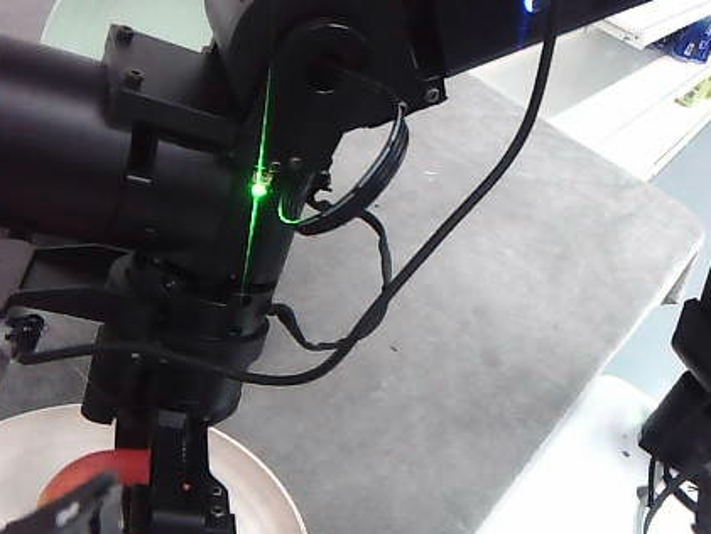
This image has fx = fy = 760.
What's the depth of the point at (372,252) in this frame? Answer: Looks like 65.5 cm.
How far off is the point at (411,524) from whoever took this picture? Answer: Its depth is about 45.4 cm.
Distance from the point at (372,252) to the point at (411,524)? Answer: 26.3 cm
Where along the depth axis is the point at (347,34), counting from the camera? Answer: Around 23.9 cm.
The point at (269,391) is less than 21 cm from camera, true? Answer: no
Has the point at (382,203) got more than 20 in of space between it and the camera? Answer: yes
